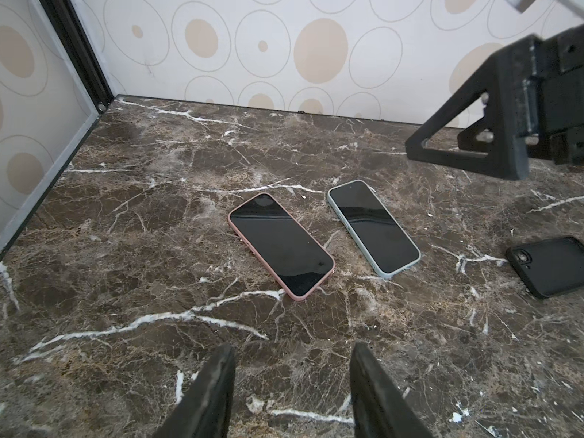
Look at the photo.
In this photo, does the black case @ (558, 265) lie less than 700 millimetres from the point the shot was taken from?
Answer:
Yes.
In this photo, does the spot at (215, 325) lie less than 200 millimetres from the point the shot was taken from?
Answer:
No.
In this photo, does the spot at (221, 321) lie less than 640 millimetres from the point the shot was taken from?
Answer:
Yes.
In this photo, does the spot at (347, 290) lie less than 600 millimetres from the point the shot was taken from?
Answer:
Yes.
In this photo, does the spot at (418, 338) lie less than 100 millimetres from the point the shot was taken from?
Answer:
No.
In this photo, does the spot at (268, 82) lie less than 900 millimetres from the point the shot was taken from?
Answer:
Yes.
